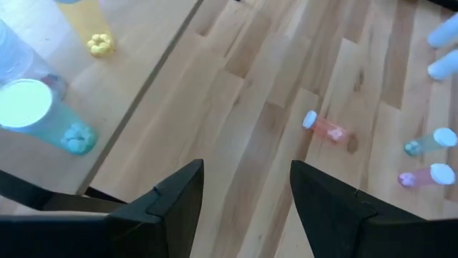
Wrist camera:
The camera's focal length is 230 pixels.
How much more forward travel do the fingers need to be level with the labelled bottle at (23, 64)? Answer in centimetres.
4.5 centimetres

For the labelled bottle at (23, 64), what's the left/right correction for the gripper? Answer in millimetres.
left 134 millimetres

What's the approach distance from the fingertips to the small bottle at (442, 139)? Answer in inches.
7.7 inches

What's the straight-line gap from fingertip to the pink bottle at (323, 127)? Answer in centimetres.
28.7 centimetres

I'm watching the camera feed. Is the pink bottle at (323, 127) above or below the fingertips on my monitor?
above

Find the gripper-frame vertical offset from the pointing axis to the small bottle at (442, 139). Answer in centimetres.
down 6.2 centimetres

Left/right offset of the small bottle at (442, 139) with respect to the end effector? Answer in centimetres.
right 28.0 centimetres

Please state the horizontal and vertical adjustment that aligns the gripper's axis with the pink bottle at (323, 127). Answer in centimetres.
right 13.5 centimetres, down 6.3 centimetres

